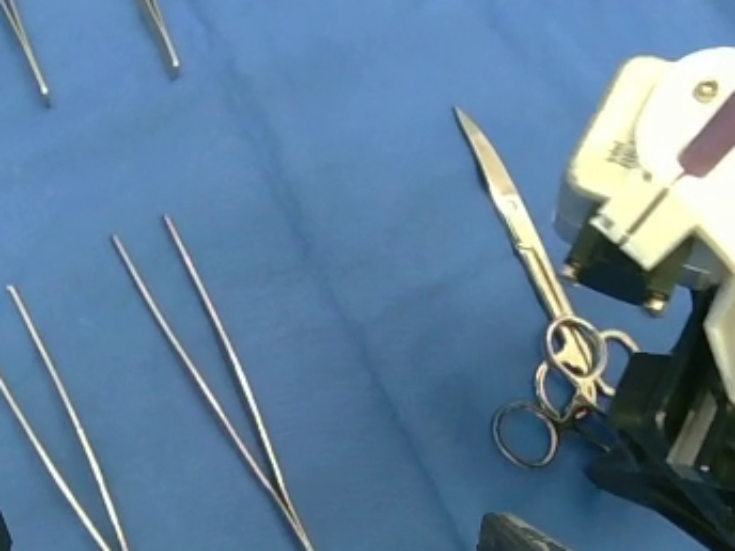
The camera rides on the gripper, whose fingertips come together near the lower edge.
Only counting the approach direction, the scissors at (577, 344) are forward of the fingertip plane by 15.6 centimetres.
